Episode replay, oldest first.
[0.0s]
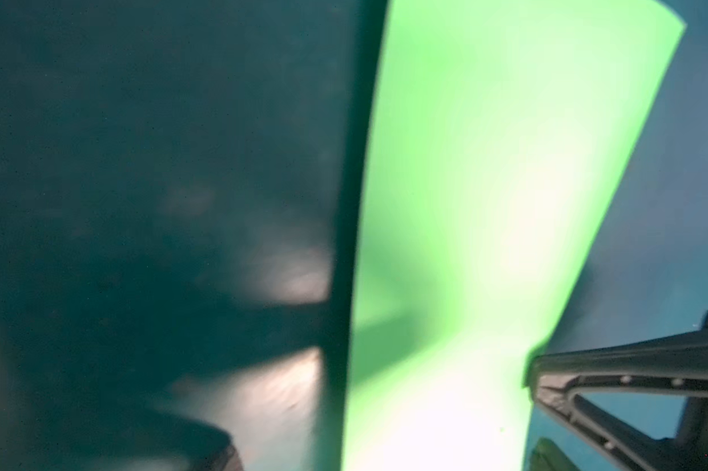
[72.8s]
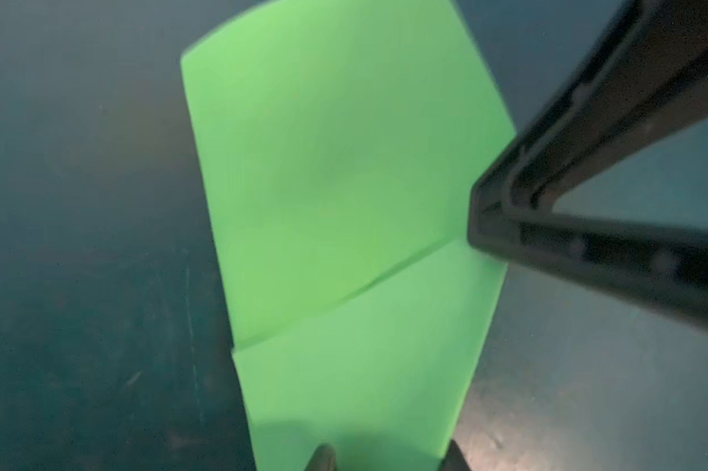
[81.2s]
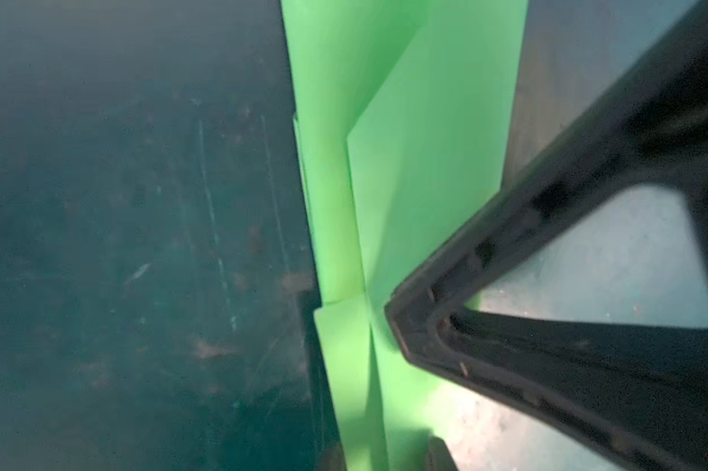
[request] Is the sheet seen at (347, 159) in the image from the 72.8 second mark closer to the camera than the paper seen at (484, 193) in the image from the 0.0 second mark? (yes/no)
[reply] No.
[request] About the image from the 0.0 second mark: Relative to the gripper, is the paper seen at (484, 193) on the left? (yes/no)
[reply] No.
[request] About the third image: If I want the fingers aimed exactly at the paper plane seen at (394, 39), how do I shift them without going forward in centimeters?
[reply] Right by 0.4 cm; up by 8.2 cm.
